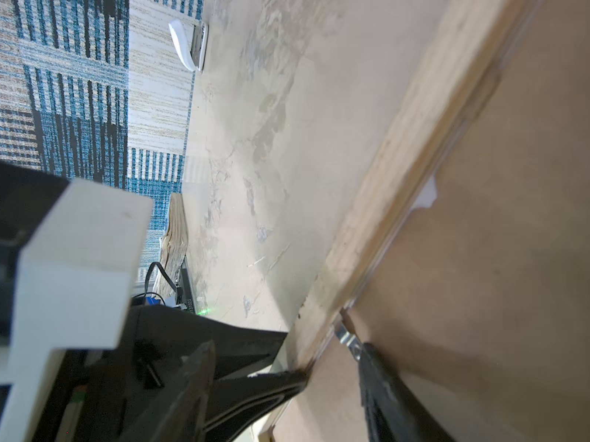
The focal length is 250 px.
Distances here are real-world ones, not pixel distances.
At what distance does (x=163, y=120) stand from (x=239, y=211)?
40.2 centimetres

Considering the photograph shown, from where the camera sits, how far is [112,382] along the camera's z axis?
95 mm

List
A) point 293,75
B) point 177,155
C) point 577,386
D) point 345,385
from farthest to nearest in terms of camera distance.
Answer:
point 177,155 → point 293,75 → point 345,385 → point 577,386

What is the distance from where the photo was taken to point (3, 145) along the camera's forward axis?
42.8 cm

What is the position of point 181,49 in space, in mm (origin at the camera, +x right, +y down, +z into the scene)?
(-162, -230, 348)

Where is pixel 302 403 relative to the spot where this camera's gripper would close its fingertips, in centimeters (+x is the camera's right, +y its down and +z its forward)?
(0.8, 4.8, 4.9)

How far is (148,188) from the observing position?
58.8cm

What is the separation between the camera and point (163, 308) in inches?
4.93

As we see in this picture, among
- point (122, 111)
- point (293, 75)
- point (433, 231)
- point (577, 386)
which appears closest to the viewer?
point (577, 386)

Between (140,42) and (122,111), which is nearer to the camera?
(140,42)

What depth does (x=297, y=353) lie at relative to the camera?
5.24 inches

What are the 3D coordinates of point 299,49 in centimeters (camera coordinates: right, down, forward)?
(0.3, -10.3, 16.0)

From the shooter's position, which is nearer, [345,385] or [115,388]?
[115,388]

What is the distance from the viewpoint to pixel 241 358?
0.434 feet

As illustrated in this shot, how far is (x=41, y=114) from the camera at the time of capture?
1.405 feet

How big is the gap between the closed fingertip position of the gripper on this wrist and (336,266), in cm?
4.1

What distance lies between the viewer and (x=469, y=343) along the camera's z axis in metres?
0.08

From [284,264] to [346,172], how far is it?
0.08 m

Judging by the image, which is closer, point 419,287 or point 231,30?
point 419,287

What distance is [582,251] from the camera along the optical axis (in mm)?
60

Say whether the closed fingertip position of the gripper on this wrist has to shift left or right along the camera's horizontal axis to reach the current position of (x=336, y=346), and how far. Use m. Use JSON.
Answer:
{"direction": "right", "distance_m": 0.024}

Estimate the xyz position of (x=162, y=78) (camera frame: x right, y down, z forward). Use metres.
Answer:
(-0.260, -0.262, 0.477)

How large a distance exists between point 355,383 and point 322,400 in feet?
0.09

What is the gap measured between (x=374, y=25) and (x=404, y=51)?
0.93 inches

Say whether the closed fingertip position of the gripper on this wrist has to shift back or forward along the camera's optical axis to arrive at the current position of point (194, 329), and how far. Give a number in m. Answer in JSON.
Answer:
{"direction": "forward", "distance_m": 0.029}
